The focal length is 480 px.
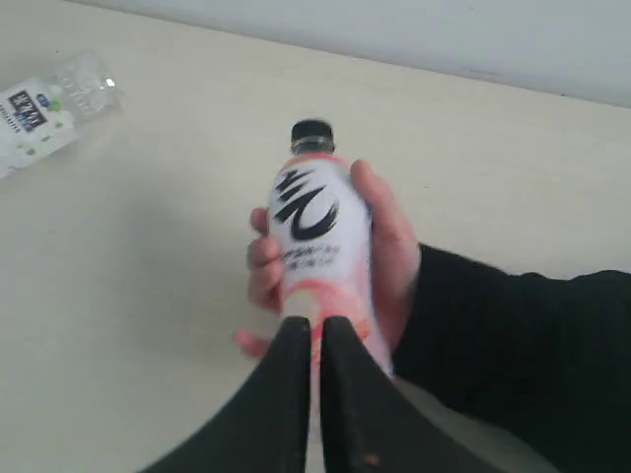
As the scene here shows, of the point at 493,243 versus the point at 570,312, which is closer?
the point at 570,312

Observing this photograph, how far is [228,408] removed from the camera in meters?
0.077

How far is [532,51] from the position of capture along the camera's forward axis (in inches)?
20.08

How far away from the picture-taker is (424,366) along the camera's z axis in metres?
0.296

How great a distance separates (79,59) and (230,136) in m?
0.146

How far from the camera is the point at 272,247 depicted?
24.6cm

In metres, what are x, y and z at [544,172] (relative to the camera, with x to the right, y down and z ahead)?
(0.239, -0.046, 0.506)

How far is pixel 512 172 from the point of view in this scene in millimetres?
502

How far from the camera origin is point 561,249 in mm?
475

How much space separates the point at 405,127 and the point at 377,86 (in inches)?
2.27

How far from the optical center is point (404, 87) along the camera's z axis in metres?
0.530

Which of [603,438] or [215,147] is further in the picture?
[215,147]

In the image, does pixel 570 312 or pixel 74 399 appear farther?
pixel 74 399

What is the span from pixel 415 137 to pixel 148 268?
29.3cm

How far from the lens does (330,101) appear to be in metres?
0.514

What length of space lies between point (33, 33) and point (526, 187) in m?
0.531

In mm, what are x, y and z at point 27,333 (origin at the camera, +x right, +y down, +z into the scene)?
(-232, 94, 397)

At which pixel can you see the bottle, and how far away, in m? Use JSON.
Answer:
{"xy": [49, 109], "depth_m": 0.413}
